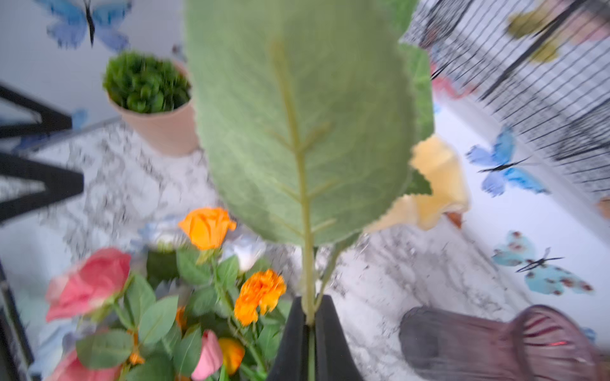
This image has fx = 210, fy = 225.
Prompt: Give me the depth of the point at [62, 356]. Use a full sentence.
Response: In camera coordinates, the point at [62, 356] has a depth of 9.6 inches.

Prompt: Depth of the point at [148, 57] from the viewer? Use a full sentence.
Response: Seen from the camera, the point at [148, 57] lies at a depth of 14.4 inches.

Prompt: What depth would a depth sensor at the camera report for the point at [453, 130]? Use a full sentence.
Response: In camera coordinates, the point at [453, 130] has a depth of 18.0 inches.

